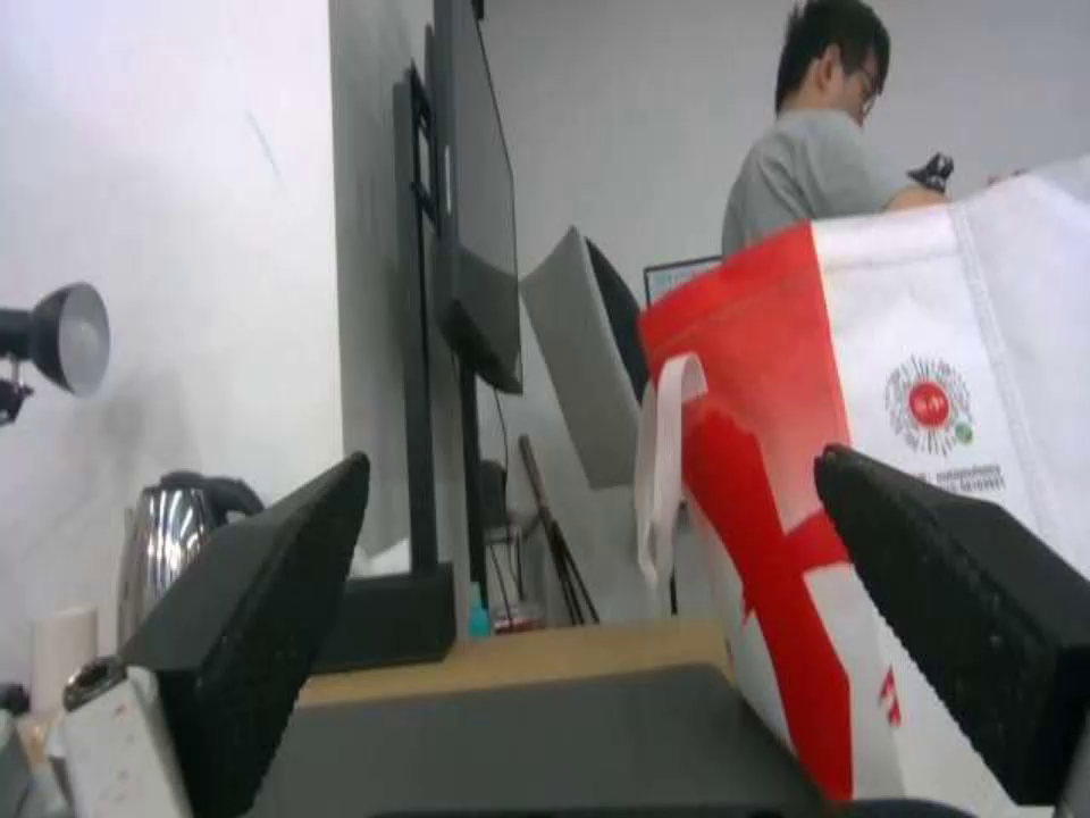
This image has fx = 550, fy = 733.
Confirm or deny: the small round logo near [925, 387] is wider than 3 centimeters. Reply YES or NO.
YES
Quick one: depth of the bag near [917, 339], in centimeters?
Around 34.7 centimeters.
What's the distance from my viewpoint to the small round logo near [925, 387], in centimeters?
The depth is 34.2 centimeters.
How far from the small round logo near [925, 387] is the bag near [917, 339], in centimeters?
Roughly 2.4 centimeters.
